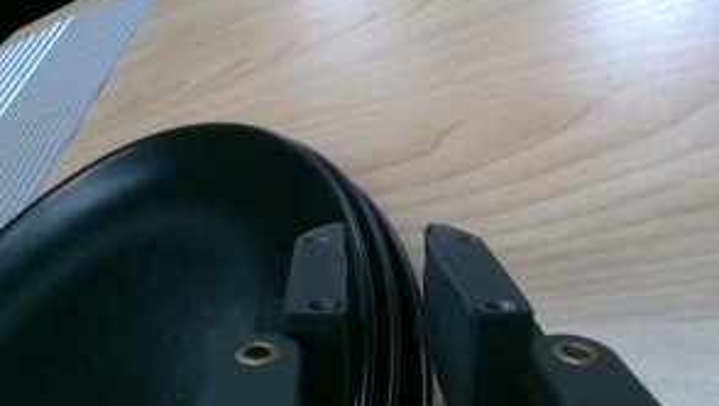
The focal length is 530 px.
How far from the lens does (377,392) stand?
0.09 m

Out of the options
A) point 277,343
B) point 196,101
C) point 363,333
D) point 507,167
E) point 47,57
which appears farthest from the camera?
point 47,57

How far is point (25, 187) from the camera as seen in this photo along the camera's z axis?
1.169ft

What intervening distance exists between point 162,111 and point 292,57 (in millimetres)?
95

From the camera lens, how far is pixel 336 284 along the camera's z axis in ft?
0.27

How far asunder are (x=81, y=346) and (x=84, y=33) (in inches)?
16.44

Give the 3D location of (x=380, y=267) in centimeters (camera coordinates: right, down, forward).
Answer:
(0.4, 1.4, 11.4)

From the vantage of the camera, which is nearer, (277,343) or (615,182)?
(277,343)

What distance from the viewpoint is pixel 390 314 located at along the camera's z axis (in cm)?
10.2

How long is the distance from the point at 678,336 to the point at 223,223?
14.3 cm

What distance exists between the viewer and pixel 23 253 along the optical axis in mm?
216

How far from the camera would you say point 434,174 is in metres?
0.20

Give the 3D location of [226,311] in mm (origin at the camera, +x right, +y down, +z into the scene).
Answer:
(-45, 37, 178)

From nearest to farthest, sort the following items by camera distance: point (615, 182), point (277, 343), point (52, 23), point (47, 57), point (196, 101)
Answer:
point (277, 343)
point (615, 182)
point (196, 101)
point (47, 57)
point (52, 23)

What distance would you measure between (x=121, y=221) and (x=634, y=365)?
188 millimetres

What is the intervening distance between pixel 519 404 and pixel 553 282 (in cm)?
8.6

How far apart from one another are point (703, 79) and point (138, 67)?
35.7cm

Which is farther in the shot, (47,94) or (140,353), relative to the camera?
(47,94)

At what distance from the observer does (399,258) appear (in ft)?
0.43

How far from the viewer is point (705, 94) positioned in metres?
0.17

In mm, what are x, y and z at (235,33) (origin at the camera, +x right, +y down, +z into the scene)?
(-80, -110, 350)

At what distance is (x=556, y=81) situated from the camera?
197 millimetres

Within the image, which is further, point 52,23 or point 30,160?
point 52,23
